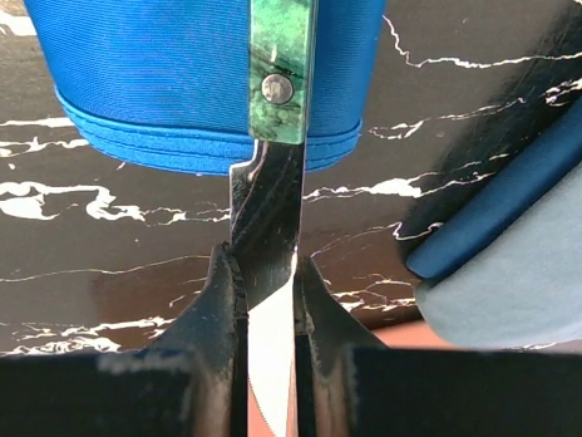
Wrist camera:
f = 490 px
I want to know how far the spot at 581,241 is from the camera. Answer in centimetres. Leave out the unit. 21.6
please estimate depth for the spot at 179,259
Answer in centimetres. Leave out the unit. 23.7
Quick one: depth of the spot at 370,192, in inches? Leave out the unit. 8.8
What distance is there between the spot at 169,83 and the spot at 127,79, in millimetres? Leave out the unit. 10
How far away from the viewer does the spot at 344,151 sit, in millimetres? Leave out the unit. 136
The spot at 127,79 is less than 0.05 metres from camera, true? nope
